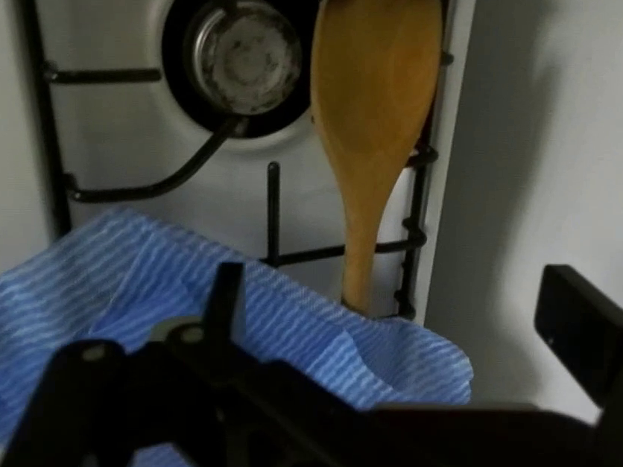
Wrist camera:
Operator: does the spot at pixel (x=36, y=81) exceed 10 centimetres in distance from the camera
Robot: yes
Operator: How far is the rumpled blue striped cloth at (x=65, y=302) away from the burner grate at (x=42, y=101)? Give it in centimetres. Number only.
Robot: 10.8
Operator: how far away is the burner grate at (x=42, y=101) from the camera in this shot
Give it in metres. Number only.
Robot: 0.265
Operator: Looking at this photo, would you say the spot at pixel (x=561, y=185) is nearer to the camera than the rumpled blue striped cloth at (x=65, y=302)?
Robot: no
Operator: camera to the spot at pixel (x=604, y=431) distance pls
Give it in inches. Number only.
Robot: 3.2
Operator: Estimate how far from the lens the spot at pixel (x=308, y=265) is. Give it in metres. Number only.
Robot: 0.373
